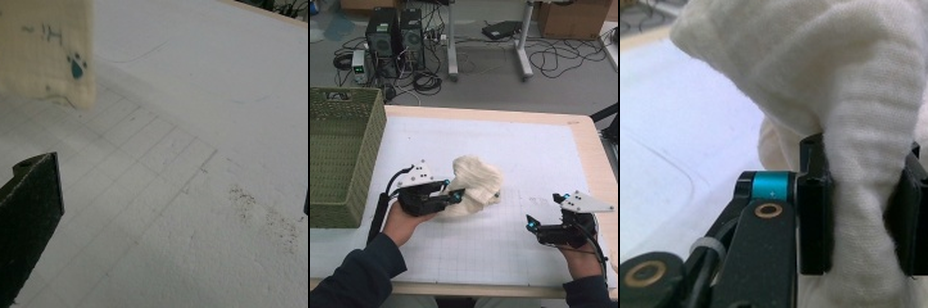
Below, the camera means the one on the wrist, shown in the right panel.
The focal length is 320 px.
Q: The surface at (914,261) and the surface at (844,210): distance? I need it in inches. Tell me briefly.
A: 0.8 inches or so.
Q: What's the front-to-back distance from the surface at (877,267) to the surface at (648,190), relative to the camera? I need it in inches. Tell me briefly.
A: By about 6.1 inches.
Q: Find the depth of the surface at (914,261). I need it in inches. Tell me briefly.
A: Somewhere near 3.0 inches.
